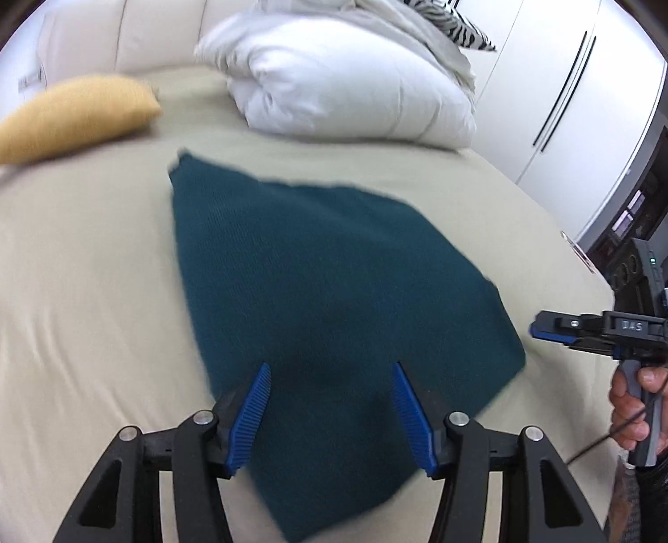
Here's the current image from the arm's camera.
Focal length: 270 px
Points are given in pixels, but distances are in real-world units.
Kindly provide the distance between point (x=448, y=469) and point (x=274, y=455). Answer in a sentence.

The direct distance between point (x=448, y=469) and point (x=274, y=455) works out to 8.9cm.

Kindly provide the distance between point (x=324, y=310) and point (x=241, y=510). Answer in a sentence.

The direct distance between point (x=324, y=310) and point (x=241, y=510) works out to 12.3cm.

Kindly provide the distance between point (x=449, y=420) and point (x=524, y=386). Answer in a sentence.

The direct distance between point (x=449, y=420) and point (x=524, y=386) works out to 19.8cm.

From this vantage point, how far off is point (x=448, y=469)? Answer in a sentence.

The depth of point (x=448, y=469) is 5.7cm.

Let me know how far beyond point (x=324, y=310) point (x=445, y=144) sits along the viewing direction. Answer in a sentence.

Taking point (x=324, y=310) as the reference, point (x=445, y=144) is farther away by 43.7cm.

